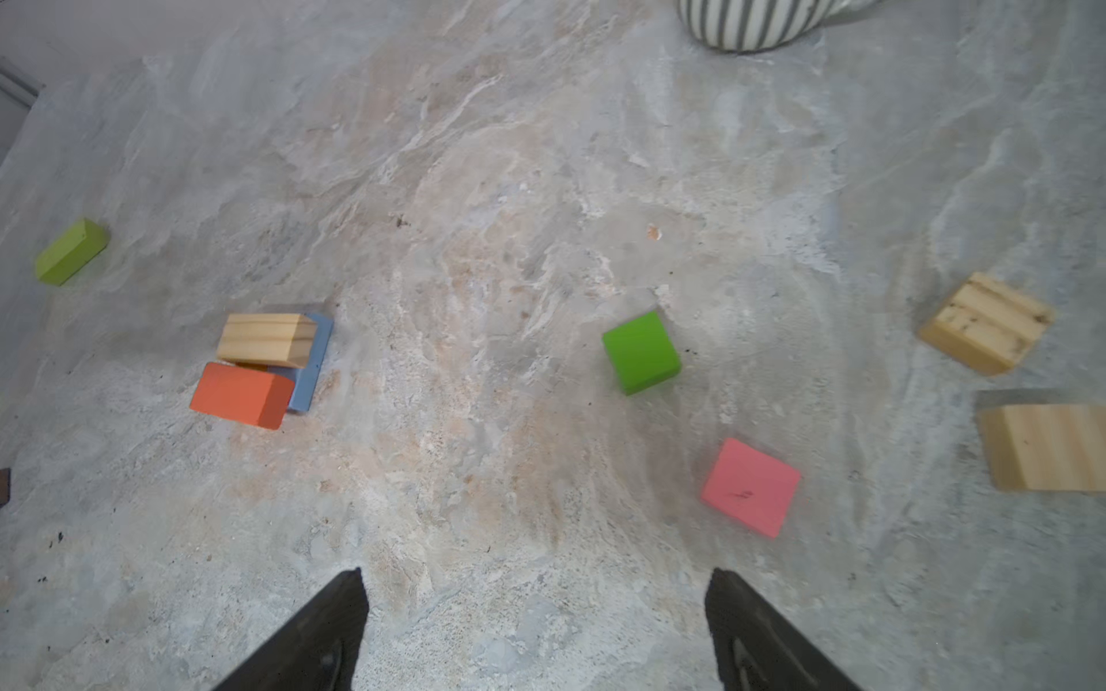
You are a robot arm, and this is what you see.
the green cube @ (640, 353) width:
3 cm.
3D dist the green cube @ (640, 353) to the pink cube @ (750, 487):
7 cm.
